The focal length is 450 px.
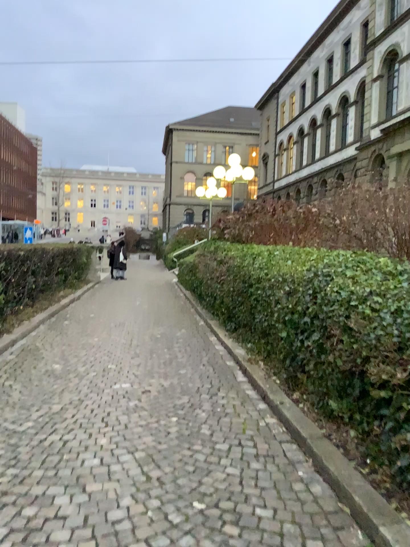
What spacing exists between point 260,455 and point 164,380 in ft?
5.82

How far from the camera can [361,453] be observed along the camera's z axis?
287 cm

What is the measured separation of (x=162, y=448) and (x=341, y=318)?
165 cm

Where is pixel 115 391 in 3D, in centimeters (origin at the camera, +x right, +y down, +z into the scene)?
(-85, 118, 433)

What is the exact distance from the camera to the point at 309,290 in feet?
14.4

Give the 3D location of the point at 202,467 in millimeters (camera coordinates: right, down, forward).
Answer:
(-8, 1277, 2881)

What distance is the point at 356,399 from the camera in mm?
3111

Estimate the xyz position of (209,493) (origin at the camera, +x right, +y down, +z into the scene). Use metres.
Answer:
(0.03, 1.30, 2.59)

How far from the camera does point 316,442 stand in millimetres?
3156

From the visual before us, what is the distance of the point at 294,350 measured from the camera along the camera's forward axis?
430cm

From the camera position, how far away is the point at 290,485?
107 inches

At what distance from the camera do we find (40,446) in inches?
124

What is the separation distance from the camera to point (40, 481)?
2691mm

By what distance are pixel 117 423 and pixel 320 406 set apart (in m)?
1.61

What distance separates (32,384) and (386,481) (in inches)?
135

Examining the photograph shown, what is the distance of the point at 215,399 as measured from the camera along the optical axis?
13.6ft

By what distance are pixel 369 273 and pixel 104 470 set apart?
8.28ft
